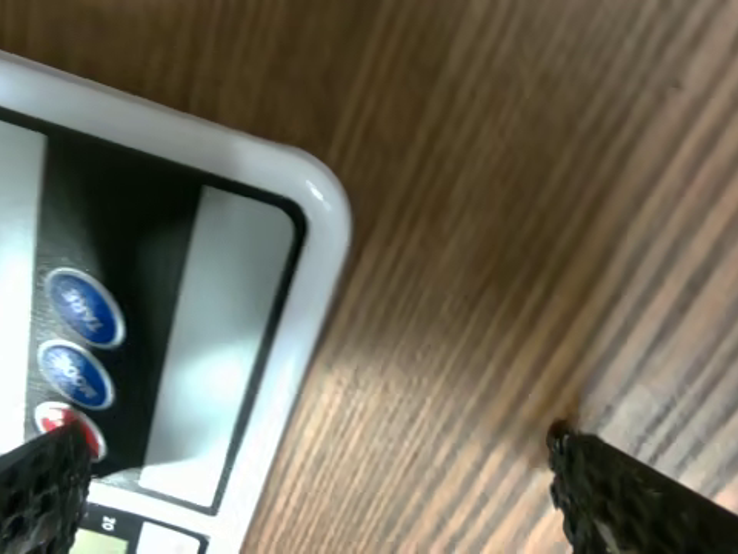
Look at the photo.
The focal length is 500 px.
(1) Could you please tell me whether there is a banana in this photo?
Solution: No, there isn't.
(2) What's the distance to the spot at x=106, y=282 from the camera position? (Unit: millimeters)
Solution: 78
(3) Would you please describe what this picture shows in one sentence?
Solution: A digital scale with a pale rim, silver panels and blue and red oval buttons lies on a wood-grain surface, with dark textured gripper fingers at the bottom corners.
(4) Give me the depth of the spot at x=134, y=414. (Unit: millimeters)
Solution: 88
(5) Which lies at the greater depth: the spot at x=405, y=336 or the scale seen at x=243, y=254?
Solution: spot at x=405, y=336
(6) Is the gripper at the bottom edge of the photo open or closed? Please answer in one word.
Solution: Open
